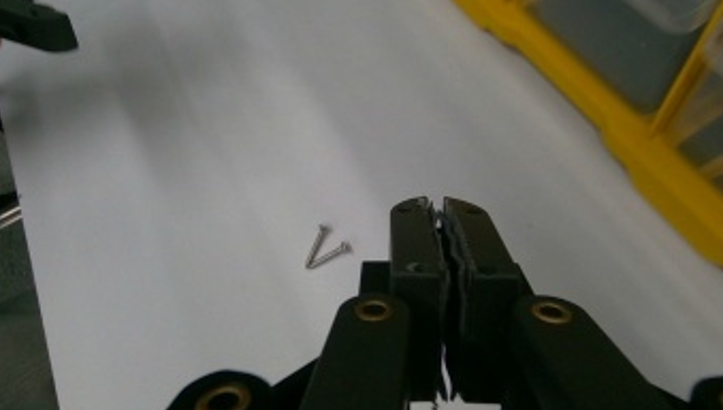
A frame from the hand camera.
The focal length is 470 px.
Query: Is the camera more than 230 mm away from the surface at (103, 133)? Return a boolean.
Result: True
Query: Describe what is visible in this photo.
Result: A black gripper with two closely spaced jaws reaches over a white surface where two small metal screws lie with their tips together. Part of a yellow-framed case with compartments shows at the upper right, and a piece of another dark object pokes in at the upper left.
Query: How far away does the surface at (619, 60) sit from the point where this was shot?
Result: Depth: 223 mm.
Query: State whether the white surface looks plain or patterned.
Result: Plain, with soft shadows
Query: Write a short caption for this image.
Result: Robot gripper beside two small screws
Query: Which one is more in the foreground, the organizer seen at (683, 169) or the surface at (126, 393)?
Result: It looks like the organizer seen at (683, 169) is nearer.
